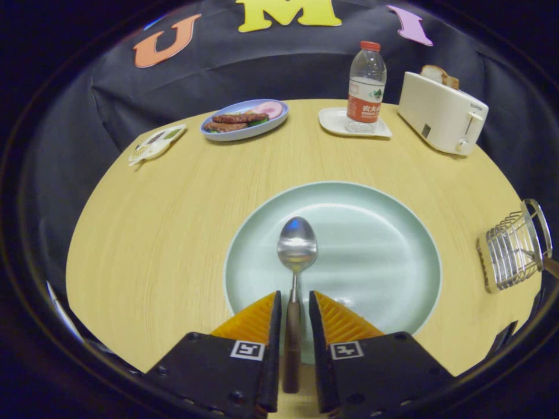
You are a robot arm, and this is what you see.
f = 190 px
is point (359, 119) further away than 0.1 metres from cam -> yes
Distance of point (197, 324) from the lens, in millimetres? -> Its depth is about 148 millimetres.
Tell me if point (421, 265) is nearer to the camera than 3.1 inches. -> no
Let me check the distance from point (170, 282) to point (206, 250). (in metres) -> Approximately 0.07 metres.
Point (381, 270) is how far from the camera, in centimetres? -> Approximately 16 centimetres.
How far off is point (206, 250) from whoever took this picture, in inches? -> It's about 8 inches away.
